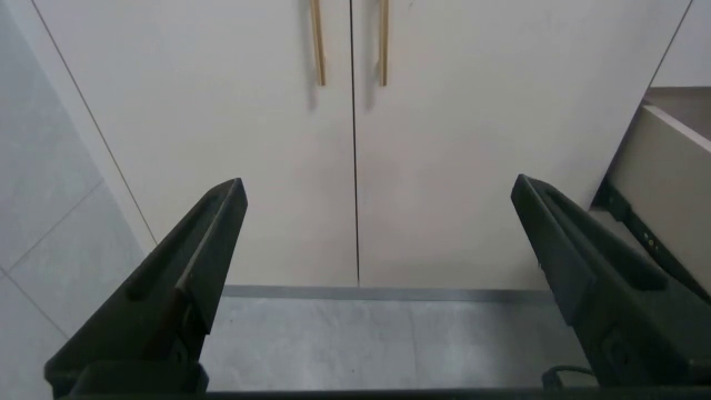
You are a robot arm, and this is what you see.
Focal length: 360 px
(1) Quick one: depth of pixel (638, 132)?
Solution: About 49.8 cm.
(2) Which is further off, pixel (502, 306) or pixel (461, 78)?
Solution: Pixel (502, 306).
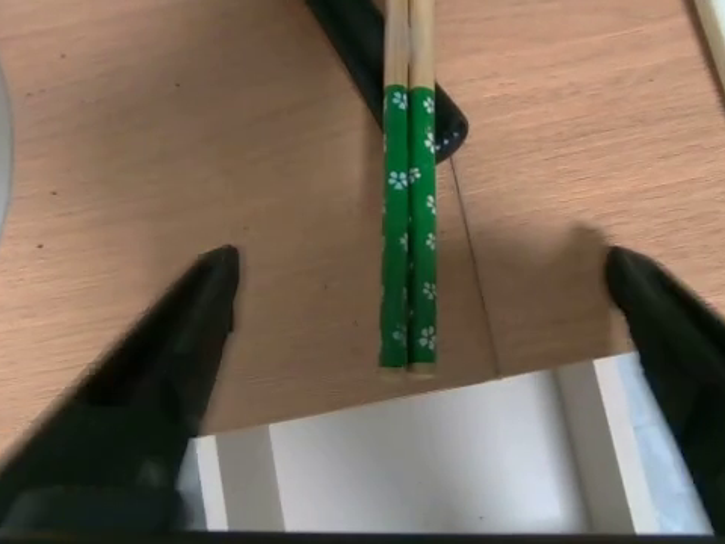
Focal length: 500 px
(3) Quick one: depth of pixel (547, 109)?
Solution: About 14.3 cm.
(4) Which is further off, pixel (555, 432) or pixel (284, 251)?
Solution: Pixel (555, 432).
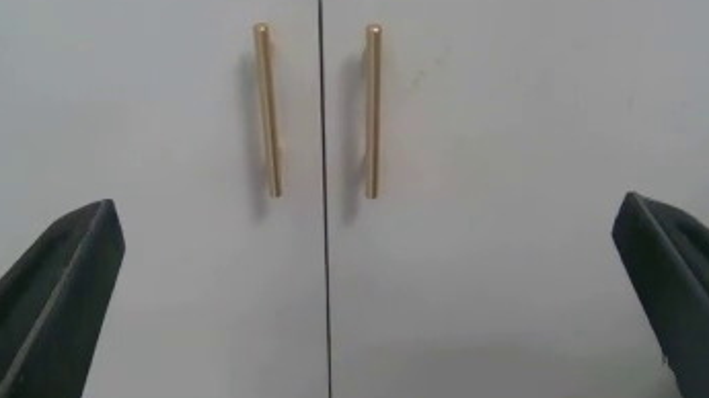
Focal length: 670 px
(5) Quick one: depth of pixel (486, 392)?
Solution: About 71.3 cm.
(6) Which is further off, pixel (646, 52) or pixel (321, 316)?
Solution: Pixel (321, 316).
